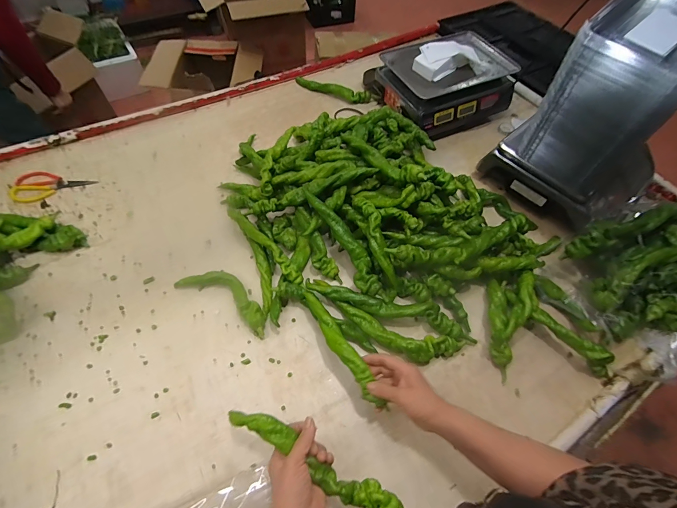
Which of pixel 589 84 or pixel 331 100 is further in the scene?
pixel 331 100

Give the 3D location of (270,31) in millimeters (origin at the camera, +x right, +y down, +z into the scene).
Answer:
(-459, -1492, 2175)

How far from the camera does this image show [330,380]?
587 millimetres

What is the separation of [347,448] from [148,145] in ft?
2.941

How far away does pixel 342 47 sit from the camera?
5.911 feet

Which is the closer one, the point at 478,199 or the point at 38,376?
the point at 38,376

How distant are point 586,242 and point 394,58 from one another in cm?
71.0

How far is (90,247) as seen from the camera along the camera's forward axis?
0.707m

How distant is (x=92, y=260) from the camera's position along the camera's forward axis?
690mm

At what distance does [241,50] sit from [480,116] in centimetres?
182.0

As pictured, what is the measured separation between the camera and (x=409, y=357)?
0.596m

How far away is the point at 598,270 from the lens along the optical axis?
28.30 inches

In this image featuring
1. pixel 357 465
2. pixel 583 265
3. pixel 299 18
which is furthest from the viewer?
pixel 299 18

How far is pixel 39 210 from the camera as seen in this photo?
749 mm

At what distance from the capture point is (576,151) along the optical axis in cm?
65.2

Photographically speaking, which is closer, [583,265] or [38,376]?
[38,376]

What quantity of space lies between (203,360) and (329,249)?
1.102ft

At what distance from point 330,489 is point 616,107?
731 millimetres

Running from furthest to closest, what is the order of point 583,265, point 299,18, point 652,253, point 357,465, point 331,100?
point 299,18 > point 331,100 > point 583,265 > point 652,253 > point 357,465

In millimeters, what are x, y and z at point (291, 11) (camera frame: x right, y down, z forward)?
(-308, -1581, 2114)

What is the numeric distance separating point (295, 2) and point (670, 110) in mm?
2256

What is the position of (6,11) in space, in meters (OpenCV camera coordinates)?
(-1.056, -0.771, 1.028)

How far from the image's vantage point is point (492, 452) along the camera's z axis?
1.332 feet
